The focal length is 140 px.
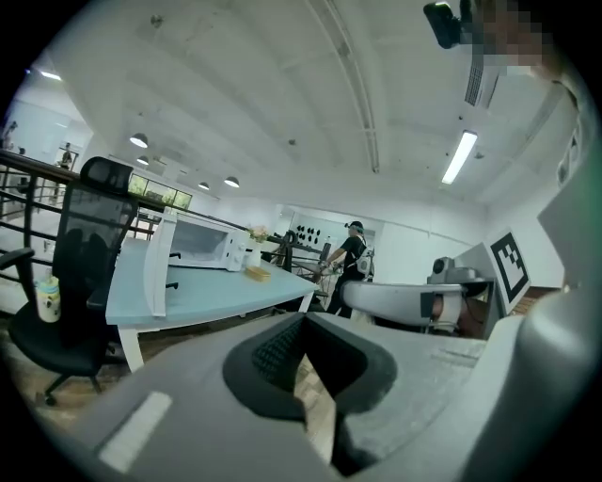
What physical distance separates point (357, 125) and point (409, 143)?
1051mm

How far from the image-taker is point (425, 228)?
2.593 meters

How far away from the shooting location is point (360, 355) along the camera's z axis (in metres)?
0.054

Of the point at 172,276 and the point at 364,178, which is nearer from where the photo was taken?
the point at 172,276

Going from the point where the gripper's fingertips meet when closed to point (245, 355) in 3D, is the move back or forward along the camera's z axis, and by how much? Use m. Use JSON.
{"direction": "back", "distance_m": 0.057}

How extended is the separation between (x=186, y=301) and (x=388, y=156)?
3747 millimetres

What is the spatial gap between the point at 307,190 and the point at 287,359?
4.176m

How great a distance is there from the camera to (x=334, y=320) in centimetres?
9.0

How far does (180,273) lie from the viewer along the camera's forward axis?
49.6 centimetres

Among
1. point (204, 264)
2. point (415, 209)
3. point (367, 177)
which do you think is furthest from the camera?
point (367, 177)

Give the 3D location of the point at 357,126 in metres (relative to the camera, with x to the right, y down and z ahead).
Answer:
(1.058, -2.204, 2.185)

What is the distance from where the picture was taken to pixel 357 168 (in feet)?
11.234

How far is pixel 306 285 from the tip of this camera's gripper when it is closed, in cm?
98.2

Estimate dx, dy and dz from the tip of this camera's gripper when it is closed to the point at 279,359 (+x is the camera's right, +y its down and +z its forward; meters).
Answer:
(-0.022, 0.018, -0.038)

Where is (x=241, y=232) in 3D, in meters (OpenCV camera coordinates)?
(-0.338, -0.053, 0.749)

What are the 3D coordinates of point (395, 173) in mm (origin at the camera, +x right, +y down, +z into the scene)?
(2325, -1705, 2996)

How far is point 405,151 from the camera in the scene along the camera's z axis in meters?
2.218

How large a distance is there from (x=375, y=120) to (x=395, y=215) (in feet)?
6.687

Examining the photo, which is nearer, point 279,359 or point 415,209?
point 279,359

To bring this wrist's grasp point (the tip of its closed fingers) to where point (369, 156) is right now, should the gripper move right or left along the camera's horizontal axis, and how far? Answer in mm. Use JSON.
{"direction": "right", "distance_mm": 1487}

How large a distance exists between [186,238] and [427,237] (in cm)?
400.2

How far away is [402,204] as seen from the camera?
2.878m

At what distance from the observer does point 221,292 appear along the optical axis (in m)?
0.514

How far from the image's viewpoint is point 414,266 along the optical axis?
268.2 centimetres

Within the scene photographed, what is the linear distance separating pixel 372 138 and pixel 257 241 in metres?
2.879

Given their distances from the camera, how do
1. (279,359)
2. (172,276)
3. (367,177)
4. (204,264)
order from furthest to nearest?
1. (367,177)
2. (204,264)
3. (172,276)
4. (279,359)

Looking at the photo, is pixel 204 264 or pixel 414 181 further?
pixel 414 181
